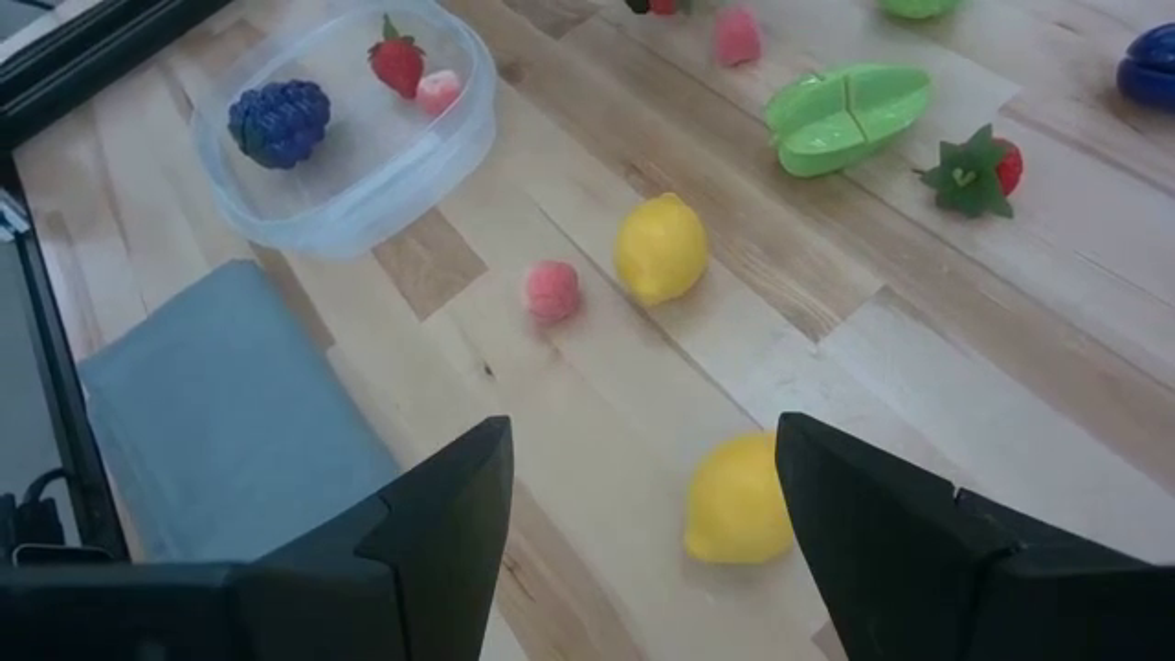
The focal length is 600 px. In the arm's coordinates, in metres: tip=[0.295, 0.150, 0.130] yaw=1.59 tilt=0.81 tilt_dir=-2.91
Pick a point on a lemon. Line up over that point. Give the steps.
Lemon: at (738, 496)
Spot straight below the gripper: (692, 521)
Offset right in the image ≈ 0.017 m
Offset up in the image ≈ 0.008 m
Image right, in the arm's axes = (cos(yaw), sin(yaw)) = (cos(1.59), sin(1.59)) = (-0.019, 1.000)
Image up, in the arm's axes = (-sin(yaw), cos(yaw)) = (-1.000, -0.019)
Move = offset right · image right + offset up · image up = 0.017 · (-0.019, 1.000) + 0.008 · (-1.000, -0.019) = (-0.008, 0.017) m
Goal = tip + move = (0.295, 0.150) + (-0.008, 0.017) = (0.287, 0.167) m
Length of the move = √((-0.008)² + 0.017²) = 0.019 m
Lined up already (within 0.02 m)? 0.019 < 0.02, so yes
